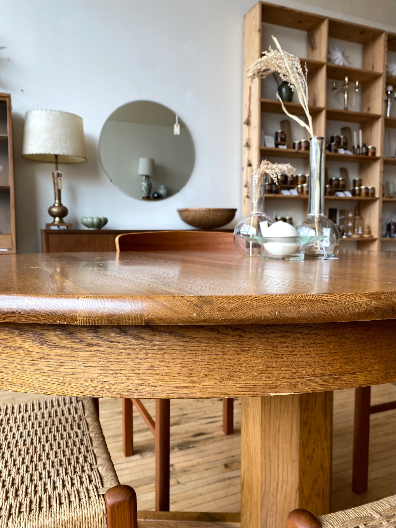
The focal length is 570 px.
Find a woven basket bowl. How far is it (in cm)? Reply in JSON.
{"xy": [206, 217], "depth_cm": 330.8}
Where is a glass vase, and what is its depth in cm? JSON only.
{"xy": [316, 207], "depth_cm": 156.6}
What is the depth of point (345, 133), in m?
4.079
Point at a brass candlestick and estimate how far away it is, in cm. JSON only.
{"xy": [345, 90], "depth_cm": 397.7}
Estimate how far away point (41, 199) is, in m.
3.277
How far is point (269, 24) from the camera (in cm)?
379.8
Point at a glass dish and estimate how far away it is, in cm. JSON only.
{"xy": [287, 246], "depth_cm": 145.8}
